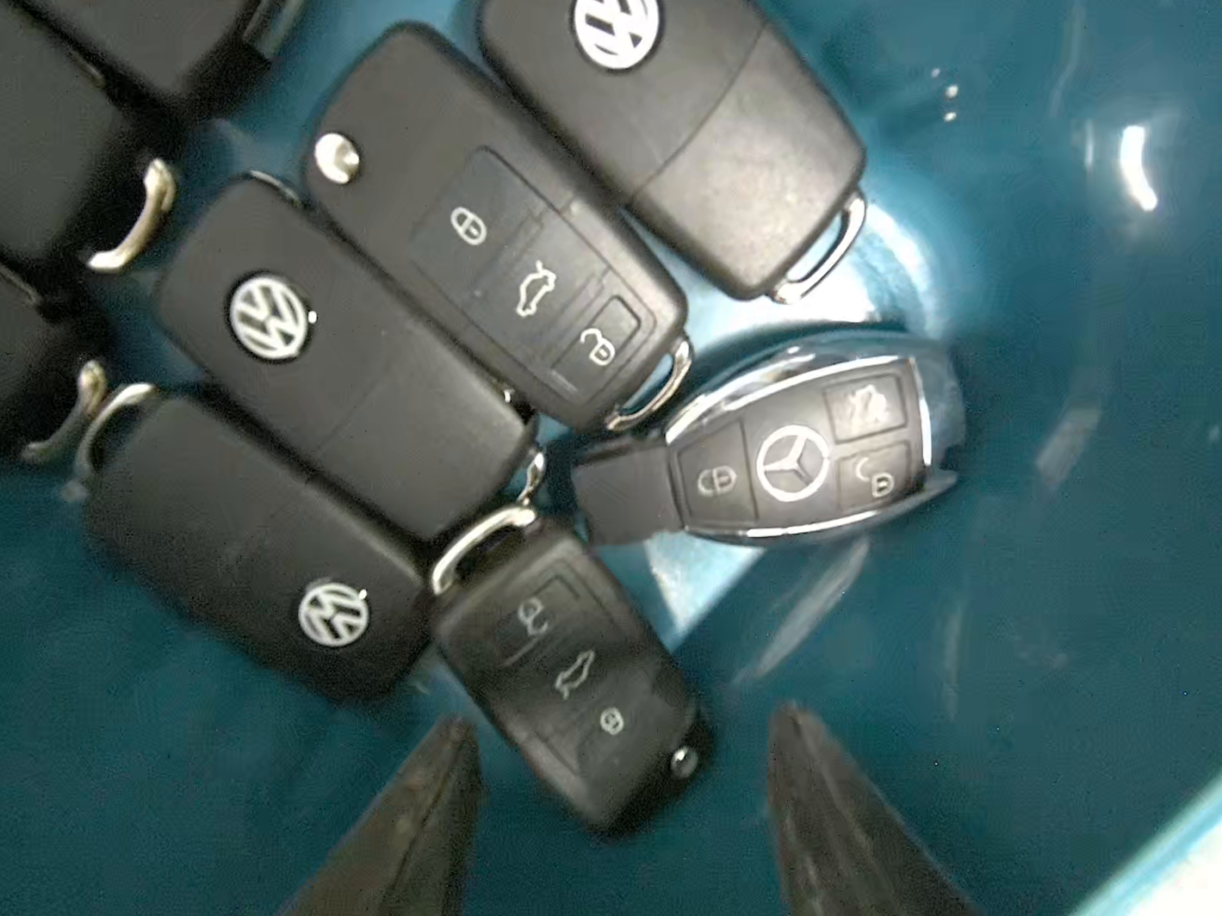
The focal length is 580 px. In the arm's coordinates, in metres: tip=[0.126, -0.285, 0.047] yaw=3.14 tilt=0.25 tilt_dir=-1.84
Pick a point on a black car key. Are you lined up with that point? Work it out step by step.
Black car key: at (443, 181)
Where the gripper would land: (608, 684)
Gap right in the picture ~ -0.024 m
Gap up in the picture ~ 0.085 m
Picture right, in the arm's axes = (cos(yaw), sin(yaw)) = (cos(3.14), sin(3.14)) = (-1.000, 0.002)
Picture up, in the arm's axes = (-sin(yaw), cos(yaw)) = (-0.002, -1.000)
Move = gap right * picture right + gap up * picture up = -0.024 * (-1.000, 0.002) + 0.085 * (-0.002, -1.000) = (0.024, -0.085) m
New position = tip + move = (0.126, -0.285) + (0.024, -0.085) = (0.150, -0.370) m
Length of the move = sqrt(0.024**2 + (-0.085)**2) = 0.088 m
Lined up (within 0.02 m)? 0.088 >= 0.02, so no
